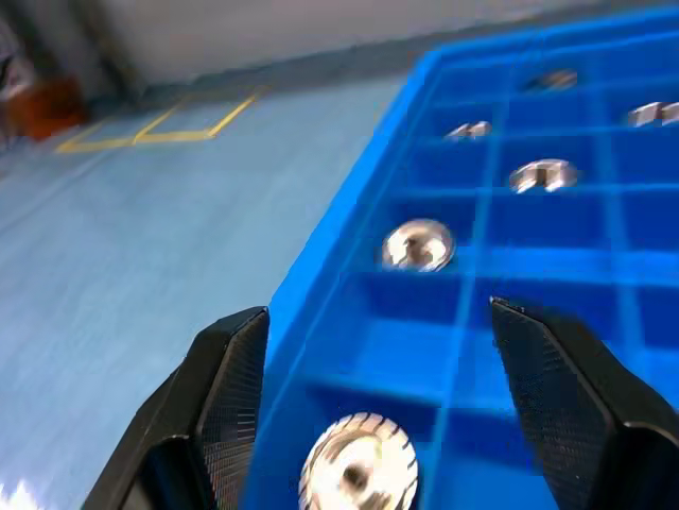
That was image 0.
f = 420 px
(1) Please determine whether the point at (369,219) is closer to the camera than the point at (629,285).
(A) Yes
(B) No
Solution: (B)
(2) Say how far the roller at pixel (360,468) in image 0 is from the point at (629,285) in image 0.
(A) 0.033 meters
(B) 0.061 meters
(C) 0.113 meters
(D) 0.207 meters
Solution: (C)
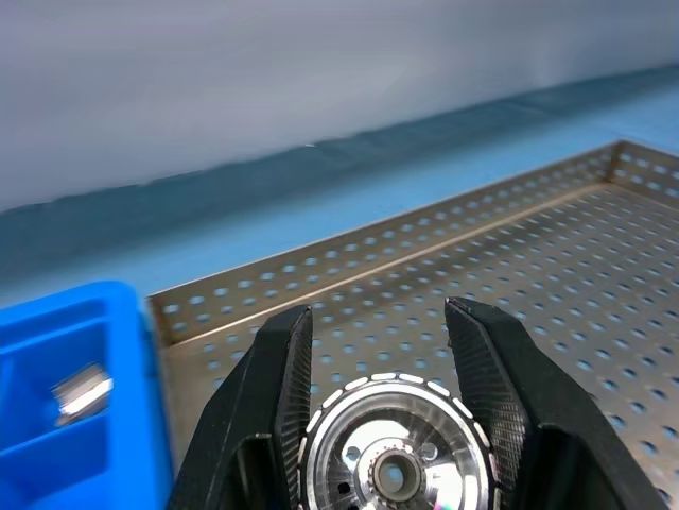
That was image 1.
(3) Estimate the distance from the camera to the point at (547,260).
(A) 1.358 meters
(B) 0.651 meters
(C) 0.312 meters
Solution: (C)
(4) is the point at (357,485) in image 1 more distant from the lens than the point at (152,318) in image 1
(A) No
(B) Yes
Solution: (A)
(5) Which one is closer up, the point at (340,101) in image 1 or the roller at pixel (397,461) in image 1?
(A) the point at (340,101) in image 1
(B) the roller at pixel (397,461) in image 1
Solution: (B)
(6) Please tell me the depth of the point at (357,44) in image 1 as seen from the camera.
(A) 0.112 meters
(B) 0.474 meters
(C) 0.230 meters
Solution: (B)
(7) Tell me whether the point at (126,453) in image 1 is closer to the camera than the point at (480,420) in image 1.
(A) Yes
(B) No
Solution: (B)
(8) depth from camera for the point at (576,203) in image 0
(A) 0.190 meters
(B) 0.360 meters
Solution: (A)
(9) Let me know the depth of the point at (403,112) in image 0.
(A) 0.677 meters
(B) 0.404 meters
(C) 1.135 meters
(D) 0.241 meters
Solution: (D)
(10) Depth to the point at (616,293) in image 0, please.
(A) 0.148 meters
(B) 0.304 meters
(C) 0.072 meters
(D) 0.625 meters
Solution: (A)
